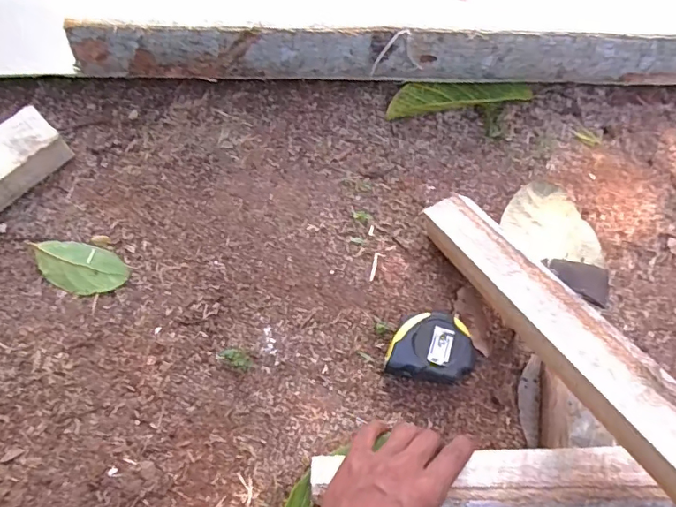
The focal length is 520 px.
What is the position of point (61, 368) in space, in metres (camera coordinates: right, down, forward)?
(-0.265, 0.111, 0.487)

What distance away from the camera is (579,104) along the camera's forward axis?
647 mm

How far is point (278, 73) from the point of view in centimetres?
58.3

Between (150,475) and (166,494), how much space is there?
0.022 m

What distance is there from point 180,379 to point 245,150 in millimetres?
258

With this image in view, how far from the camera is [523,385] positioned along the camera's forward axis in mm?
513

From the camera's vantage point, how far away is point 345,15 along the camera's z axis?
624 millimetres

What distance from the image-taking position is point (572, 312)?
1.380 ft

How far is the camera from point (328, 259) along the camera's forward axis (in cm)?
55.2

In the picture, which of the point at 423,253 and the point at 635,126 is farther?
the point at 635,126

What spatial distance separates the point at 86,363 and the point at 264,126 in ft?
1.042

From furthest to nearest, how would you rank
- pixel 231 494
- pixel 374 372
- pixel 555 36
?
pixel 555 36 > pixel 374 372 > pixel 231 494

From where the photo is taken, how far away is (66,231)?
1.756 ft

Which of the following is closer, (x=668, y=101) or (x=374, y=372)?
(x=374, y=372)

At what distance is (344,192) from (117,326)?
276mm

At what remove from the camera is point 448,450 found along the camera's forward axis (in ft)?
1.416

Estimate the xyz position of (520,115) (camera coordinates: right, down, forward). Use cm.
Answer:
(21.7, -16.6, 63.3)

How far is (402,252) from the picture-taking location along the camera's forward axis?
22.01 inches

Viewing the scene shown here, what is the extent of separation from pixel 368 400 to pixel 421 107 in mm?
345

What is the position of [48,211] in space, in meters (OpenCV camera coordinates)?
(-0.311, -0.045, 0.544)

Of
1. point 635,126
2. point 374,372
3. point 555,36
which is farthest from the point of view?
point 635,126

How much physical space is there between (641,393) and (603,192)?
1.004ft

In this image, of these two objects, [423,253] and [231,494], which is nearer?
[231,494]
